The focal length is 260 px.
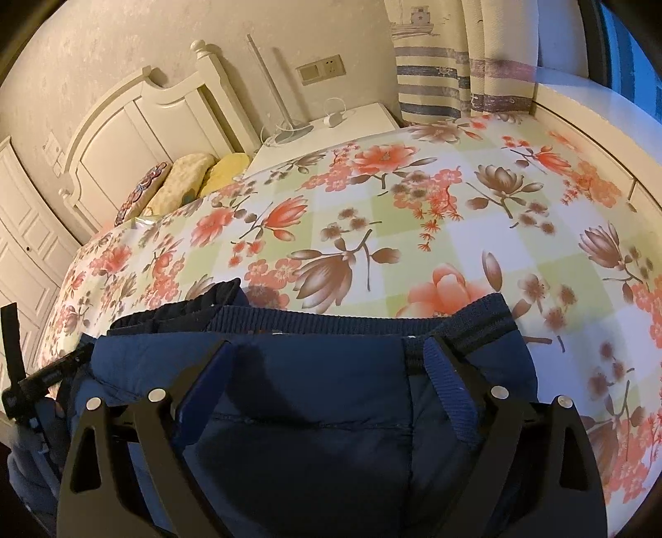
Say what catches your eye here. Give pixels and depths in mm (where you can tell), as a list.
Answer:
- padded navy trousers (315, 393)
- flowered bedspread (414, 232): 191 mm
- ribbed waistband (331, 321)

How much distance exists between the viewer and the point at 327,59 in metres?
0.690

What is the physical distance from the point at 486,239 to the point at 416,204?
71 millimetres

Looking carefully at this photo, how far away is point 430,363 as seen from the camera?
103 mm

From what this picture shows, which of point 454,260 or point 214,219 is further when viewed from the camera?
point 214,219

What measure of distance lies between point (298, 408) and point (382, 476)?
0.053 m

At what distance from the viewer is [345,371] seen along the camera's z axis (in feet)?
0.389

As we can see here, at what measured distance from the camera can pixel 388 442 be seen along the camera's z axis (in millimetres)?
99

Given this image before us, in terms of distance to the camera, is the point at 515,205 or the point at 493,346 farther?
the point at 515,205

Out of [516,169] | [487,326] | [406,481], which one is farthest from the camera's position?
[516,169]

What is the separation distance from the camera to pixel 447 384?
0.086 metres

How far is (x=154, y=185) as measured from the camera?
0.781m

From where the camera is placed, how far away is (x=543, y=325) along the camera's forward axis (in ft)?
0.370

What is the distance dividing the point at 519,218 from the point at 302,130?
85.9cm

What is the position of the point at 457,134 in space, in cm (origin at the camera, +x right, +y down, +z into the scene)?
(15.8, -17.7, 26.0)

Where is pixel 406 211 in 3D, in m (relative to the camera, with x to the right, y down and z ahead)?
(0.063, -0.054, 0.207)

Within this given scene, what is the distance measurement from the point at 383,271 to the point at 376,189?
0.102 meters

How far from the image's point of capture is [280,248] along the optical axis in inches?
9.08
